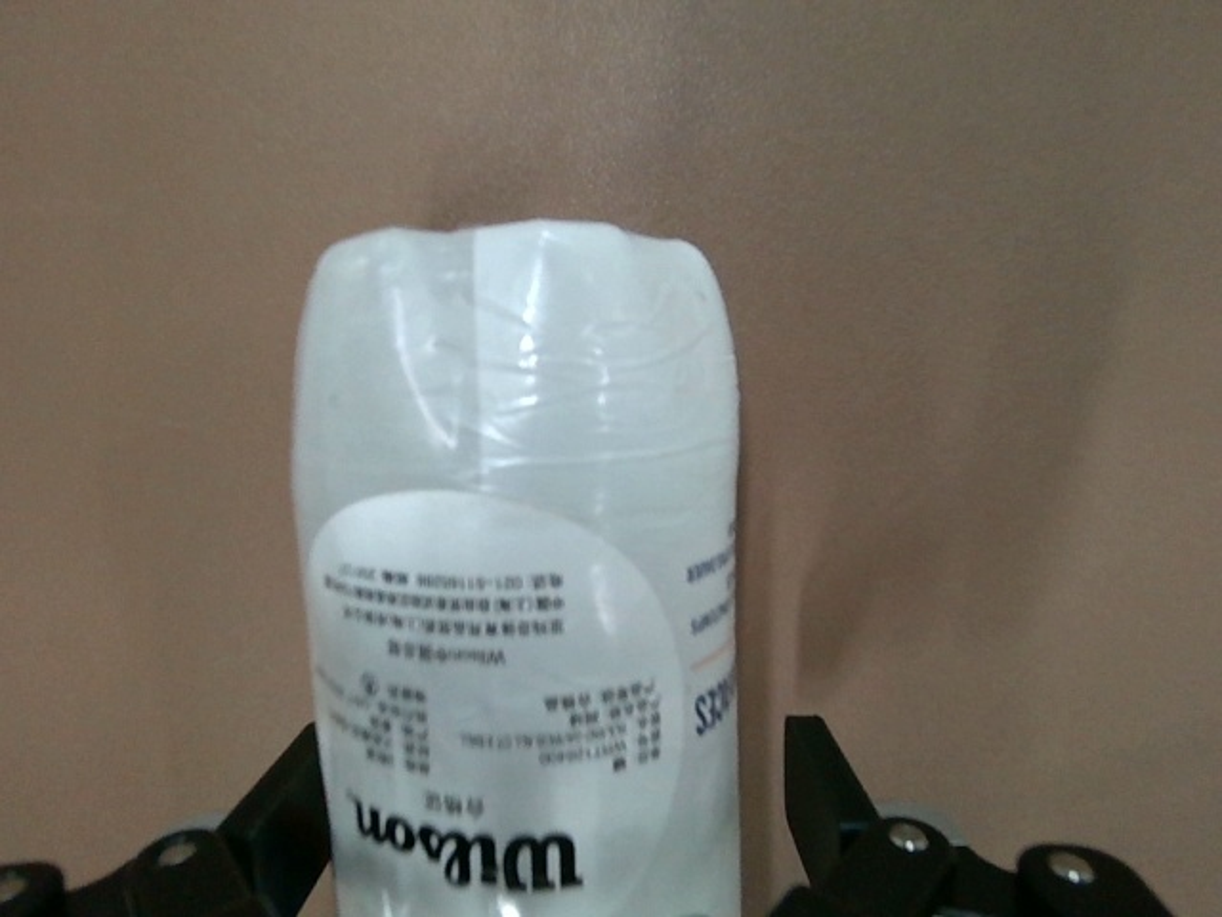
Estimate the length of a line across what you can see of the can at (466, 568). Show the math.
Actual size ≈ 6.7 cm
Endpoints: (302, 568), (734, 568)
Size in pixels = 734 - 302 = 432 px
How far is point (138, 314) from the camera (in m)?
0.173
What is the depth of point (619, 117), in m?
0.158
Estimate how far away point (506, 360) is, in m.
0.102
